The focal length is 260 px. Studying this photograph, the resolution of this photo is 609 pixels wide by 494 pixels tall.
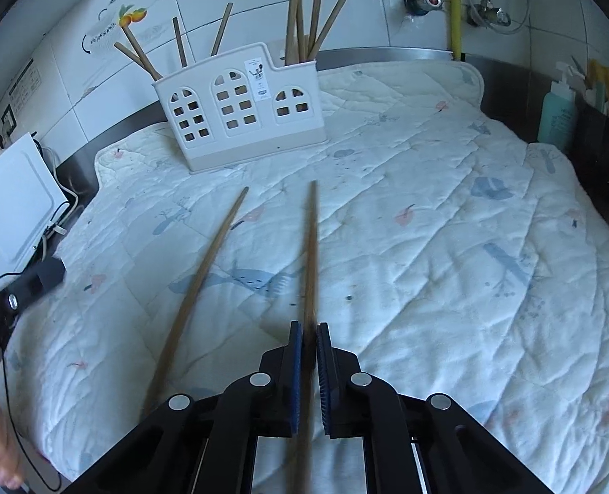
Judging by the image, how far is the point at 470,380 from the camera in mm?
93

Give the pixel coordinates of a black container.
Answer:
[601, 148]

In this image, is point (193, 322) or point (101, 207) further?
point (101, 207)

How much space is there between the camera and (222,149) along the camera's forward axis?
0.300 meters

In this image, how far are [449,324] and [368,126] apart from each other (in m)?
0.297

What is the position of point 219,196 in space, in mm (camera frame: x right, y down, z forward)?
(-88, -53, 257)

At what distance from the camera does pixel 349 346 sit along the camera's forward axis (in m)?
0.122

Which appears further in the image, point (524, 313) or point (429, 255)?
point (429, 255)

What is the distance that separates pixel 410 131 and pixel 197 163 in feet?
0.931

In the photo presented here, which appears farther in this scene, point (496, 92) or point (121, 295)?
point (496, 92)

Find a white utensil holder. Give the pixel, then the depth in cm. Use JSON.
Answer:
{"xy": [238, 105], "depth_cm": 26.0}

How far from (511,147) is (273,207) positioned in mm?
308

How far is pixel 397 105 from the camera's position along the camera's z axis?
1.194ft

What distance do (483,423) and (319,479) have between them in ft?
0.258

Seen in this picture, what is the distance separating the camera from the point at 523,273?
4.87 inches

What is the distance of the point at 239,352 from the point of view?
0.130m

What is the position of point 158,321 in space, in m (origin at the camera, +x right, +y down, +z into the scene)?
(-0.103, 0.051, 0.156)

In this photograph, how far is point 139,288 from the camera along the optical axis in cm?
18.4

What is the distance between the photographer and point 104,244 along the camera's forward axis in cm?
25.2

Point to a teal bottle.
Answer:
(556, 113)

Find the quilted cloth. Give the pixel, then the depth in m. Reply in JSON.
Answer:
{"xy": [454, 230], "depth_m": 0.162}

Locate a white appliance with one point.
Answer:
(11,205)
